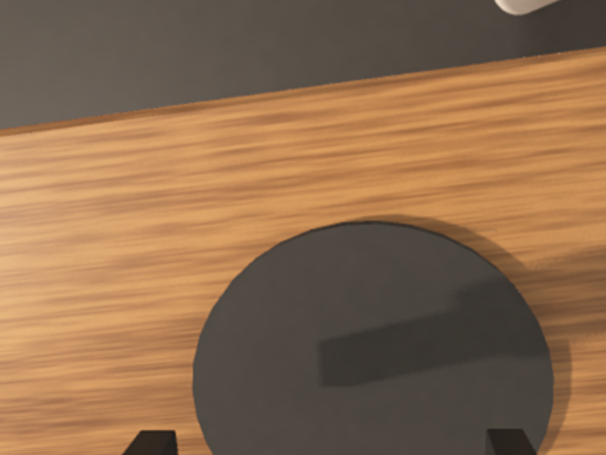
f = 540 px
Prompt: Say the depth of pixel (323, 448). Use centimeters. Format: JSON
Response: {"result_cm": 16.2}

Prompt: If I drew a straight line from pixel (560, 308) to the coaster at pixel (369, 379), how long would it be, in centimeters? Format: JSON
Response: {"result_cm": 5.8}

Prompt: Tell me how far into the scene the coaster at pixel (369, 379) sits, measured from the camera. Use centimeters. Format: JSON
Response: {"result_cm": 15.4}

Prompt: Can you estimate how far pixel (484, 376) is from pixel (106, 78), in centimeters? Format: JSON
Response: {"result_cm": 94.4}

Prompt: Let me check the distance from pixel (266, 301) to pixel (250, 379). Use centimeters. Format: JSON
Response: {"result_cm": 2.5}

Prompt: I need the actual distance from pixel (323, 448) to pixel (344, 416), not the on-screen one. Use centimeters. Format: JSON
Response: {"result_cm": 1.3}

